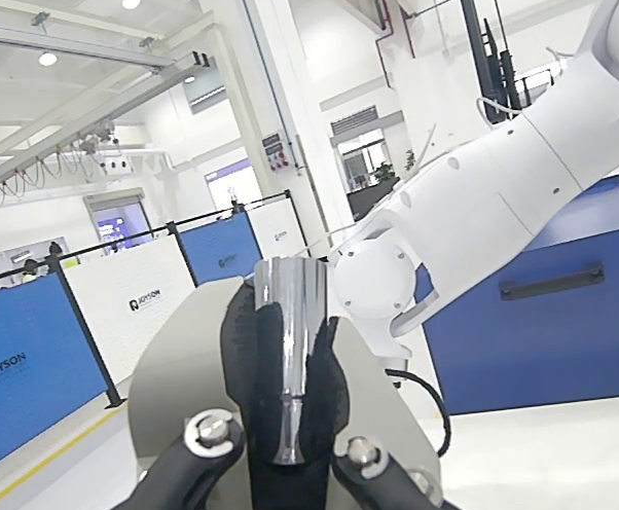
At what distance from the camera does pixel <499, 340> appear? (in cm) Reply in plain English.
78 cm or so.
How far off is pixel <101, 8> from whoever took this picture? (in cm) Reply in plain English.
Around 595 cm.
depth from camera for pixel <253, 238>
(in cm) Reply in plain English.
I'd say 590 cm.
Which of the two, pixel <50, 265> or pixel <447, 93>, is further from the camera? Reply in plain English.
Pixel <447, 93> is the farther one.
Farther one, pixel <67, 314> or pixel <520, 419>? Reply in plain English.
Pixel <67, 314> is deeper.
